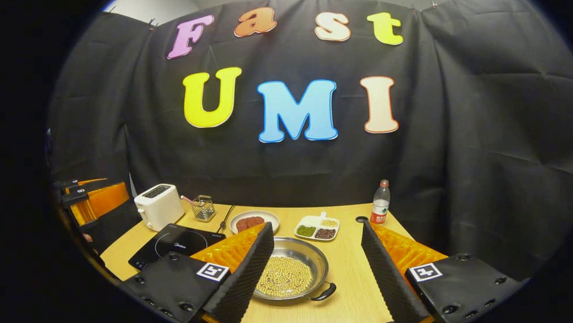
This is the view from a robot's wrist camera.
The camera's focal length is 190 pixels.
- Estimate, in the real 3D scene, the distance from the point at (463, 222) to the pot @ (291, 275). Reply in plain English.
- The actual distance between the point at (463, 222) and the pot @ (291, 275) is close to 73.4 cm.
- Estimate, in the real 3D scene, the distance from the point at (380, 141) to the point at (258, 50). Reply in plain English.
- The actual distance between the point at (380, 141) and the point at (258, 50) is close to 75.6 cm.
- Estimate, in the real 3D scene, the distance from the point at (274, 219) to the point at (413, 113). Reply in plain English.
- The actual distance between the point at (274, 219) and the point at (413, 113) is close to 83.9 cm.
- Estimate, in the real 3D scene, the distance from the point at (398, 262) to the point at (320, 188). Reply in plain English.
- The actual distance between the point at (398, 262) and the point at (320, 188) is close to 79.0 cm.
